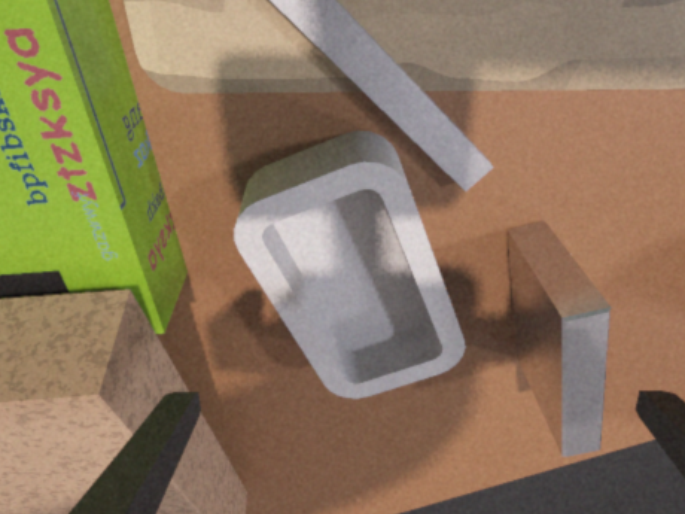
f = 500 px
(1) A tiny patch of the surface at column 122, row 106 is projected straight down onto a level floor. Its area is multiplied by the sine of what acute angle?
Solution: Around 0°.
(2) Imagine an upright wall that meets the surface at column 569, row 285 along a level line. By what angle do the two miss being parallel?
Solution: Around 0°.
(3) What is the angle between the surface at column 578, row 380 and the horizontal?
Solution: Around 0°.
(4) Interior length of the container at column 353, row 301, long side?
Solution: Around 6.5 cm.
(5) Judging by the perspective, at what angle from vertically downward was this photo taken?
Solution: Around 33°.
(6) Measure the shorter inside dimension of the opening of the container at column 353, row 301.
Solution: Around 3.3 cm.
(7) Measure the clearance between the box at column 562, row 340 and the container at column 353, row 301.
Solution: Around 2.2 cm.
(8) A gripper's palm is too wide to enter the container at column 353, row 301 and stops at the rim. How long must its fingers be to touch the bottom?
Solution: Around 1.5 cm.
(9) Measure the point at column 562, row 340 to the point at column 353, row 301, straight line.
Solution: Around 6.5 cm.
